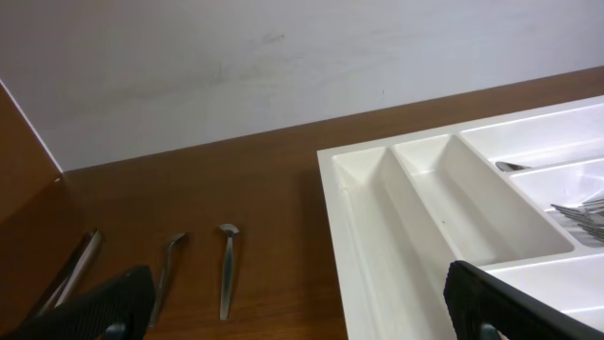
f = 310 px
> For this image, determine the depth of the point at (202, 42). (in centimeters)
54.5 centimeters
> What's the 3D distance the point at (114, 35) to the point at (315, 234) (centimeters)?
49.7 centimeters
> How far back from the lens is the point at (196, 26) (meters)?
0.532 meters
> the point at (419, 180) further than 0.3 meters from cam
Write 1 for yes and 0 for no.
1
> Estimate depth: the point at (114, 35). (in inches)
21.1 inches
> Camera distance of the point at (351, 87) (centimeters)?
59.0 centimeters
